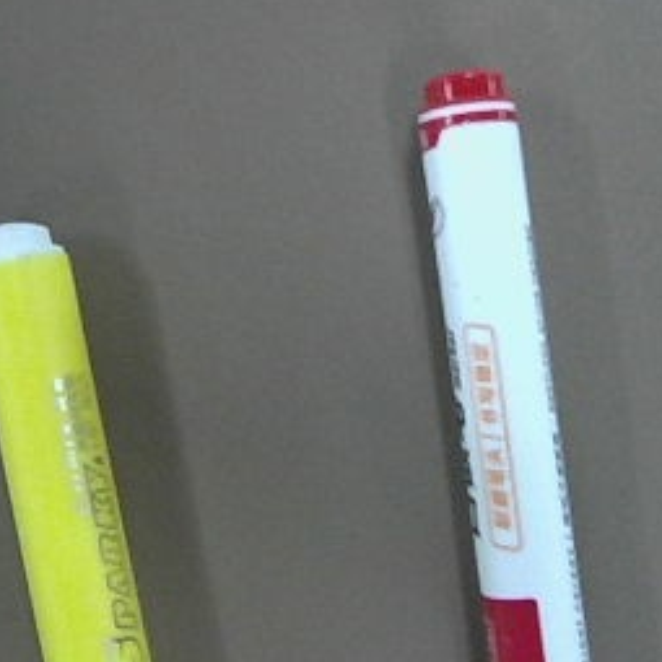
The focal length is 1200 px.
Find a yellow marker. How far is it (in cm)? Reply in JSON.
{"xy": [22, 289], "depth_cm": 18.3}
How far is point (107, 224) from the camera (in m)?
0.20
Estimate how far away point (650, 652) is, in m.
0.19
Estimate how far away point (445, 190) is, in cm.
18.5
